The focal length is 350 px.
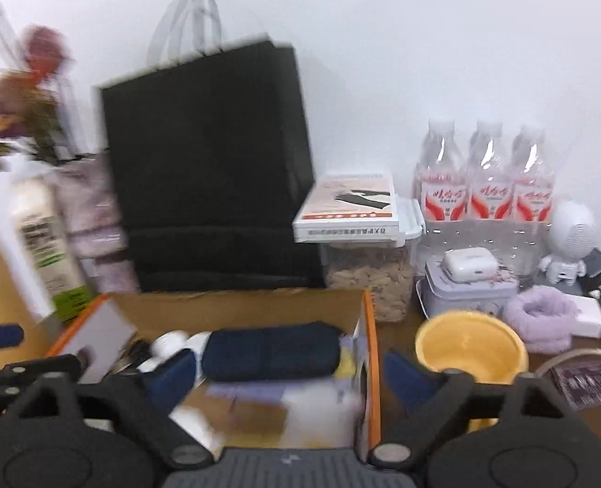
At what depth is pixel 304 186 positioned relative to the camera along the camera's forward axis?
38.0 centimetres

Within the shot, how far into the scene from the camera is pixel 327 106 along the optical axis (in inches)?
16.00

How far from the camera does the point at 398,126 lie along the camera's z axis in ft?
1.31

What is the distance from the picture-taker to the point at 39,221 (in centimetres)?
39.9

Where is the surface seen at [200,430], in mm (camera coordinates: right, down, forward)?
(-87, 162, 262)

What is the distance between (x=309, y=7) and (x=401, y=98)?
6.30 inches

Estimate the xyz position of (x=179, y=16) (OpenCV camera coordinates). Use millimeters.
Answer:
(-160, -312, 376)

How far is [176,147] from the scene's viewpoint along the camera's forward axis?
0.36m

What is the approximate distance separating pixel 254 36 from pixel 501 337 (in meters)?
0.43

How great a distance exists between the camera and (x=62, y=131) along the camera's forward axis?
14.92 inches

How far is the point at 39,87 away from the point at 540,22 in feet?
1.84

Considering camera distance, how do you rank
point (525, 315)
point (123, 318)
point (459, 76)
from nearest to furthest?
point (525, 315), point (459, 76), point (123, 318)

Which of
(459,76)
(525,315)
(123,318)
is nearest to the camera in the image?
(525,315)

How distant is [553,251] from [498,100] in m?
0.21

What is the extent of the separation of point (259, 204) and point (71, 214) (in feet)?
0.92

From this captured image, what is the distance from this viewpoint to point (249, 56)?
0.29 m

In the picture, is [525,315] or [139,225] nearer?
[525,315]

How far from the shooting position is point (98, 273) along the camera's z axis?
469 millimetres

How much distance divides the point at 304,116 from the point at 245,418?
0.34 meters

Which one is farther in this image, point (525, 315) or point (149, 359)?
point (149, 359)

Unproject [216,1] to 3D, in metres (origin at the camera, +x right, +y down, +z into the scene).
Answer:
(-0.106, -0.318, 0.362)

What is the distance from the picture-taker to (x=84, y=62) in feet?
1.38
